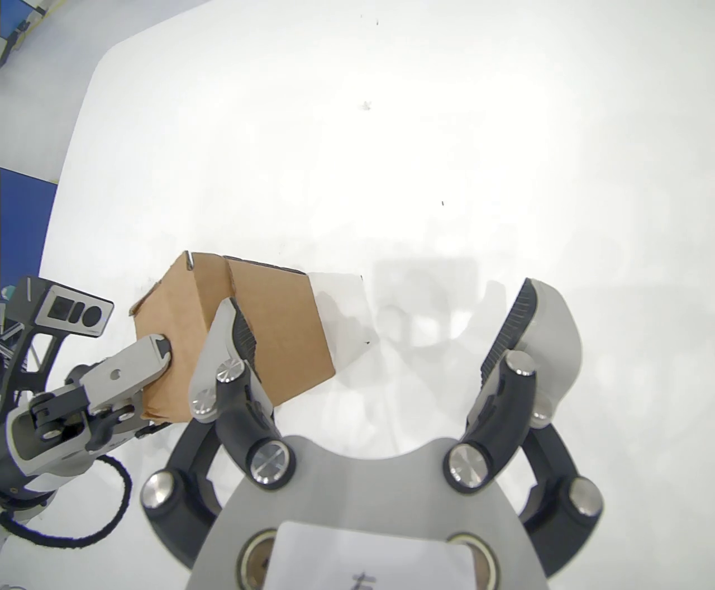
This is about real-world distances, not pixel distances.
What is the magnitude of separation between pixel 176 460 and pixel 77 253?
0.44m

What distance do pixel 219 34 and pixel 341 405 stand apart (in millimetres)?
417

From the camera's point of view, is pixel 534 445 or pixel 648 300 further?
pixel 648 300

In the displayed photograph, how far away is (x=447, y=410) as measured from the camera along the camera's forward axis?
170 millimetres

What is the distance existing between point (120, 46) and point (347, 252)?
537mm

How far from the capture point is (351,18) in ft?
0.75

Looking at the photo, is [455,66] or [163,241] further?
[163,241]

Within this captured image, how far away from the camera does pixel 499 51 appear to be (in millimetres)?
182

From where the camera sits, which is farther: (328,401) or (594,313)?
(328,401)

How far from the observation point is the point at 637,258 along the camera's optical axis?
0.15 metres

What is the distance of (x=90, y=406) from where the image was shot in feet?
0.45

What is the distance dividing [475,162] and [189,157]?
0.28 m

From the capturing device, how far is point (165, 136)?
297 mm

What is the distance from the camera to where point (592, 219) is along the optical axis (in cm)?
15.5

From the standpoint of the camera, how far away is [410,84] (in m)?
0.20

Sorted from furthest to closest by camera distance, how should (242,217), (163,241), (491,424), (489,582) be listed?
(163,241)
(242,217)
(491,424)
(489,582)

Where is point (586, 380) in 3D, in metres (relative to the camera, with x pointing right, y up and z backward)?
(0.123, -0.053, -0.148)

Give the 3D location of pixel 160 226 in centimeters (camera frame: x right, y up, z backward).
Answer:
(-22.2, 6.4, -28.1)

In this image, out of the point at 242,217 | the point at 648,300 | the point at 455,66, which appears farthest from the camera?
the point at 242,217

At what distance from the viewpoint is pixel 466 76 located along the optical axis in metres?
0.19

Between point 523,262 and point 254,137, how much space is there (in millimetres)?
252

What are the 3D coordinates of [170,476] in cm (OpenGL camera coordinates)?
(-5.0, -4.8, -6.4)

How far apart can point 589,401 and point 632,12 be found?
0.829ft
